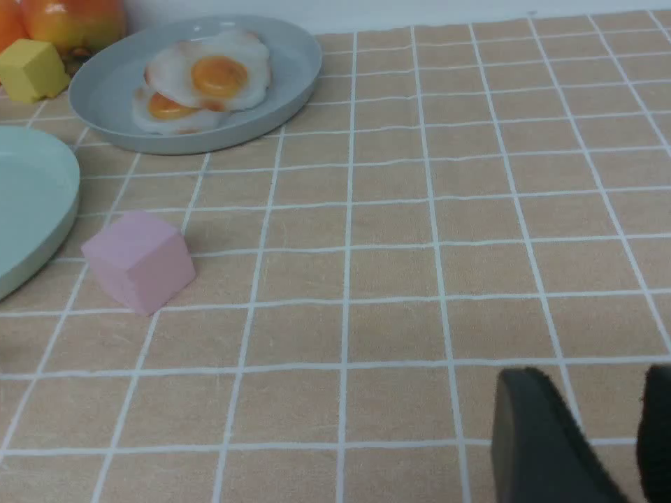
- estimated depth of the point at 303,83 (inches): 18.6
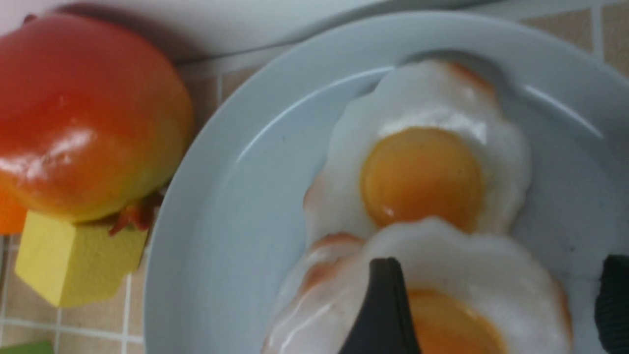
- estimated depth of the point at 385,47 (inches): 5.9
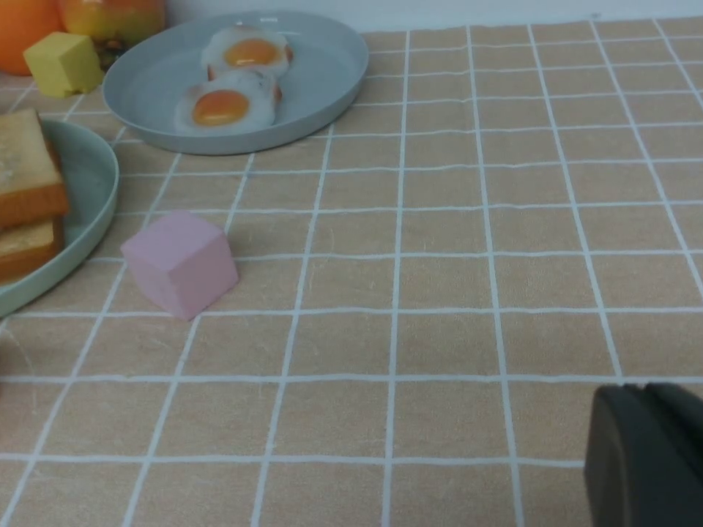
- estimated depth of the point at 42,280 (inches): 13.2
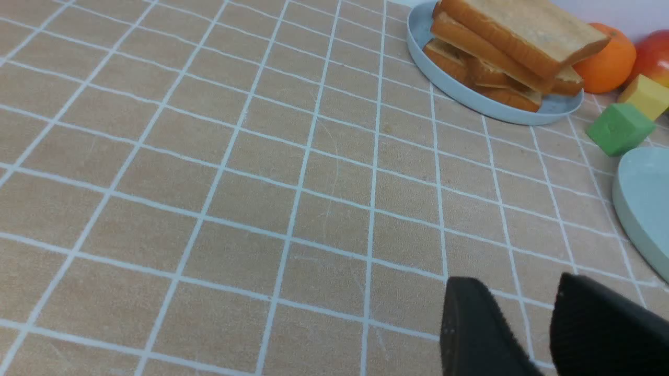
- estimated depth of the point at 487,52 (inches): 15.1
